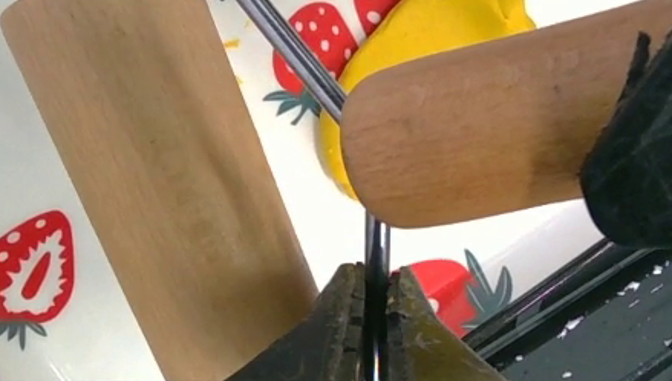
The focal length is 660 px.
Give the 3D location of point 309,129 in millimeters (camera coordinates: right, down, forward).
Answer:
(-9, -22, 243)

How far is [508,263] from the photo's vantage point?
27.2 cm

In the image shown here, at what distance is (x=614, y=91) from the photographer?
8.9 centimetres

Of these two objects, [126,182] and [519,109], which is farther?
[126,182]

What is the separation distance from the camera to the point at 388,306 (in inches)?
4.63

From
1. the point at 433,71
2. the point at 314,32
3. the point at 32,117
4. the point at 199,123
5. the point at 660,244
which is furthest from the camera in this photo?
the point at 314,32

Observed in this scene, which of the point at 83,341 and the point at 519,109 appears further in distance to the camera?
the point at 83,341

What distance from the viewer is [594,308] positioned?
287 millimetres

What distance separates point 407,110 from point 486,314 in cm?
18.9

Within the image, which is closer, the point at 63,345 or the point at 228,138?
the point at 228,138

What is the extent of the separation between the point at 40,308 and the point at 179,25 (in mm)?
140

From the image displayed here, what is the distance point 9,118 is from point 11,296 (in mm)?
58

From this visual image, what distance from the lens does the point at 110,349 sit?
23.3 cm

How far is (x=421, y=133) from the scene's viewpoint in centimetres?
10.1

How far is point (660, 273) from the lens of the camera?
294mm

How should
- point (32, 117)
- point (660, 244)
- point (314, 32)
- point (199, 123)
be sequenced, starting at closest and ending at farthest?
point (660, 244), point (199, 123), point (32, 117), point (314, 32)

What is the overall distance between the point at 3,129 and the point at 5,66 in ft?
0.065

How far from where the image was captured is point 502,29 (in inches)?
9.37

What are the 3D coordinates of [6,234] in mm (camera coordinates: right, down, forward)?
(-106, 14, 221)

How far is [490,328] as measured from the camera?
27.4cm

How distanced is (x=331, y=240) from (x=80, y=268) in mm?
87

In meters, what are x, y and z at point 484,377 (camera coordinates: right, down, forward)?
(0.019, 0.024, 0.084)
